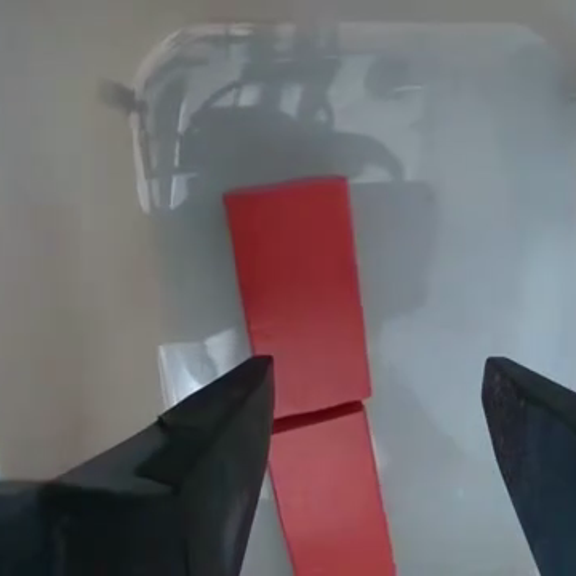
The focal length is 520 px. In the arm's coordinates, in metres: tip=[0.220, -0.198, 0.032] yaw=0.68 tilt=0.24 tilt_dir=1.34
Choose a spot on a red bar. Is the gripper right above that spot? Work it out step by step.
Red bar: at (298, 288)
Where the gripper would land: (357, 341)
Offset right in the image ≈ -0.016 m
Offset up in the image ≈ 0.015 m
Image right, in the arm's axes = (cos(yaw), sin(yaw)) = (cos(0.68), sin(0.68)) = (0.778, 0.629)
Image up, in the arm's axes = (-sin(yaw), cos(yaw)) = (-0.629, 0.778)
Move = offset right × image right + offset up × image up = -0.016 × (0.778, 0.629) + 0.015 × (-0.629, 0.778) = (-0.022, 0.002) m
Target = tip + move = (0.220, -0.198) + (-0.022, 0.002) = (0.198, -0.196) m
Length of the move = √((-0.022)² + 0.002²) = 0.022 m
Lined up (within 0.02 m)? 0.022 ≥ 0.02, so no
